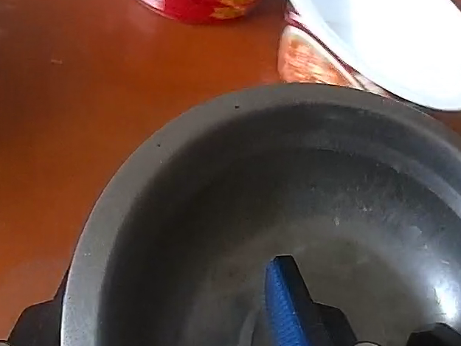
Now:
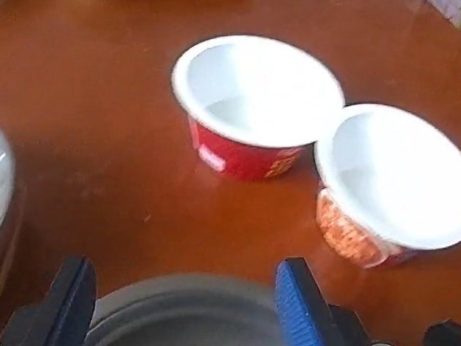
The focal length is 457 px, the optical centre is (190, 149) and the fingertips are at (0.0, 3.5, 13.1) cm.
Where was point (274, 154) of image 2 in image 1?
out of view
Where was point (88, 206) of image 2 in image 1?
out of view
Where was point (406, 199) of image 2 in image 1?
[397, 52]
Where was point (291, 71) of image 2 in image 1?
out of view
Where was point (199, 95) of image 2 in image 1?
out of view
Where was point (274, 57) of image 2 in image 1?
out of view
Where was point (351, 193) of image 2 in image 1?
[329, 27]
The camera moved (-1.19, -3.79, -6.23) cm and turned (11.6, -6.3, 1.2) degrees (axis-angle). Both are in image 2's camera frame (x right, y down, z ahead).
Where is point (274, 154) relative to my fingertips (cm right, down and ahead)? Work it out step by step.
Match in image 1: out of view, so can't triangulate
Depth ≈ 26.6 cm
Right of the camera = (x − centre x) × depth ÷ focal length = (274 − 190) × 26.6 ÷ 457 = 4.9 cm
Down from the camera = (y − centre y) × depth ÷ focal length = (154 − 149) × 26.6 ÷ 457 = 0.3 cm
Offset = (right, down, depth) − fingertips = (4.9, 0.3, 26.6) − (0.0, 3.5, 13.1) = (4.9, -3.2, 13.5) cm
Between the fingers? no
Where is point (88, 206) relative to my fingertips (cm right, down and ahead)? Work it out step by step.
Match in image 1: out of view, so can't triangulate
Depth ≈ 27.0 cm
Right of the camera ≈ -6.1 cm
Down from the camera ≈ 3.5 cm
Offset = (right, down, depth) − fingertips = (-6.1, 3.5, 27.0) − (0.0, 3.5, 13.1) = (-6.1, 0.0, 13.9) cm
Between the fingers? no
